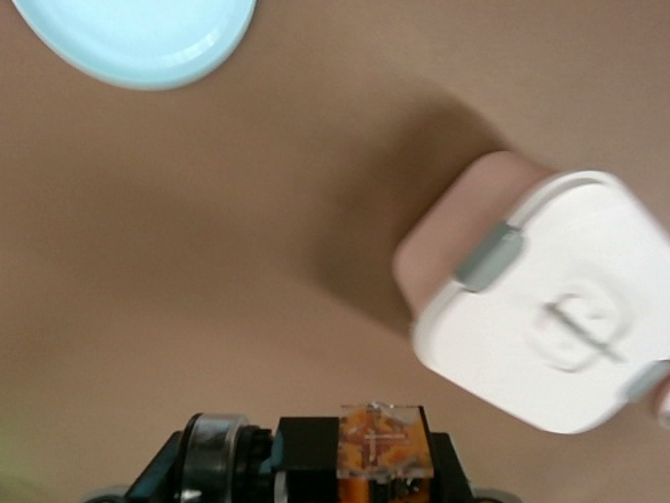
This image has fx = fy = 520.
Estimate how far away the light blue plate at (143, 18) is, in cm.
38.7
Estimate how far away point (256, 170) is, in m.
0.511
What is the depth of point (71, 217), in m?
0.485
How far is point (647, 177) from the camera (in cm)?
65.0
